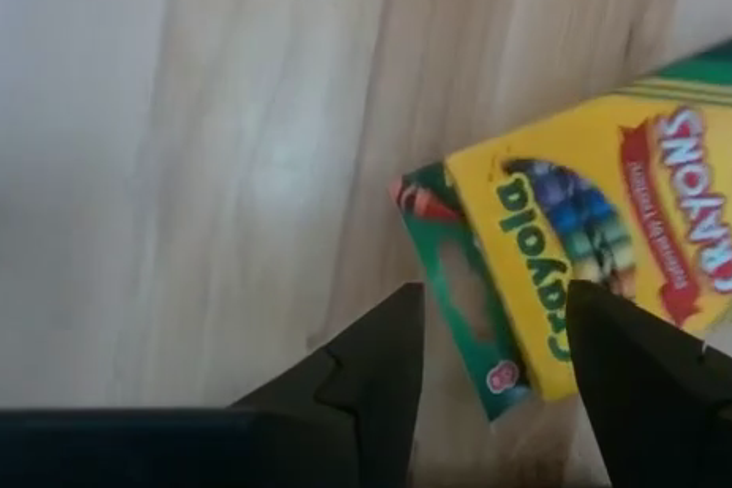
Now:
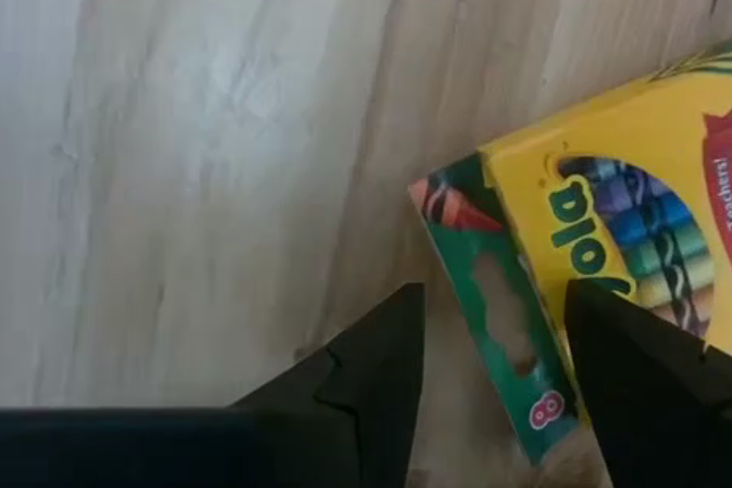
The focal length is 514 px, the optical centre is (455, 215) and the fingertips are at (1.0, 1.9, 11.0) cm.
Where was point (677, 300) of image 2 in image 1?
[606, 280]
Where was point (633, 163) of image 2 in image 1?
[563, 164]
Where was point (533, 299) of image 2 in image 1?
[488, 276]
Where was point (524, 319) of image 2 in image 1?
[483, 294]
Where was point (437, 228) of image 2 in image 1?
[410, 218]
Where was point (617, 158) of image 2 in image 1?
[550, 160]
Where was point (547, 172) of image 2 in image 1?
[494, 170]
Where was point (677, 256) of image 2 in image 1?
[604, 242]
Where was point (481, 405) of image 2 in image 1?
[451, 370]
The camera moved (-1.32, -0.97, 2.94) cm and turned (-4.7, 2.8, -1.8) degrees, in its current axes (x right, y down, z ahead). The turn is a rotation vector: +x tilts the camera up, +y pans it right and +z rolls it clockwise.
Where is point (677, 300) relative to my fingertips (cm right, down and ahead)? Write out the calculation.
Same point in image 1: (606, 280)
Lens distortion: small
Without the rotation = (606, 280) rotated by (4.7, -2.8, 1.8) degrees = (577, 241)
Shift in x = 577 − 677 = -100 px
Pixels from centre = 577 − 455 = 122 px
Depth = (focal length × move right − pixels from centre × move ahead) ÷ shift = (514 × (-1.32) − 122 × 2.94) ÷ (-100) = (-678.48 − 358.68) ÷ (-100) = -1037.16 ÷ (-100) = 10.4 cm
Right of the camera = (x − centre x) × depth ÷ focal length = (677 − 455) × 10.4 ÷ 514 = 4.5 cm
Down from the camera = (y − centre y) × depth ÷ focal length = (300 − 215) × 10.4 ÷ 514 = 1.7 cm
From the fingertips = (right, down, depth) − fingertips = (4.5, 1.7, 10.4) − (1.0, 1.9, 11.0) = (3.5, -0.2, -0.6) cm
Would the fingertips close on that exact spot? maybe
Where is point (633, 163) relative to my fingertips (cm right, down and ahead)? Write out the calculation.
Same point in image 1: (563, 164)
Lens distortion: small
Without the rotation = (563, 164) rotated by (4.7, -2.8, 1.8) degrees = (540, 125)
Shift in x = 540 − 633 = -93 px
Pixels from centre = 540 − 455 = 85 px
Depth = (focal length × move right − pixels from centre × move ahead) ÷ shift = (514 × (-1.32) − 85 × 2.94) ÷ (-93) = (-678.48 − 249.9) ÷ (-93) = -928.38 ÷ (-93) = 10.0 cm
Right of the camera = (x − centre x) × depth ÷ focal length = (633 − 455) × 10.0 ÷ 514 = 3.5 cm
Down from the camera = (y − centre y) × depth ÷ focal length = (163 − 215) × 10.0 ÷ 514 = -1.0 cm
From the fingertips = (right, down, depth) − fingertips = (3.5, -1.0, 10.0) − (1.0, 1.9, 11.0) = (2.5, -2.9, -1.0) cm
Would the fingertips close on that exact spot? no
